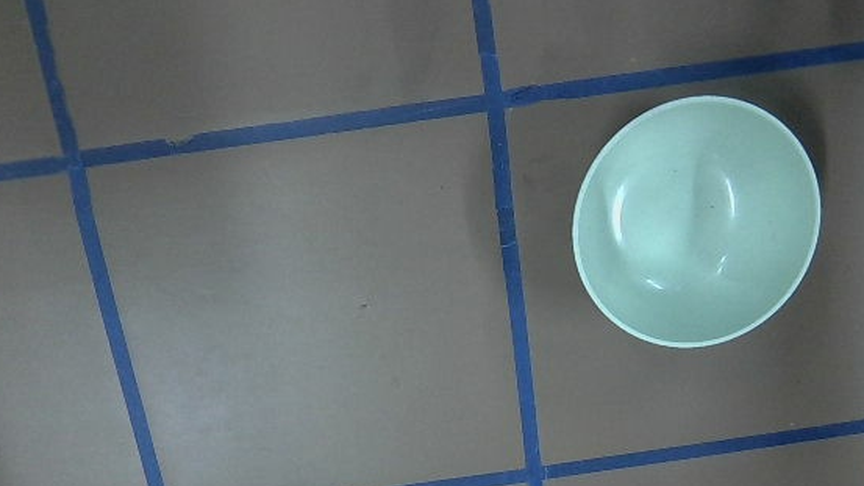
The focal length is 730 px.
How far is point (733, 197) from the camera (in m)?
0.430
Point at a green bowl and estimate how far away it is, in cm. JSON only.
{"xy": [697, 210], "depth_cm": 43.8}
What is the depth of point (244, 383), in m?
0.458
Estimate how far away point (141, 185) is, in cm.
42.3
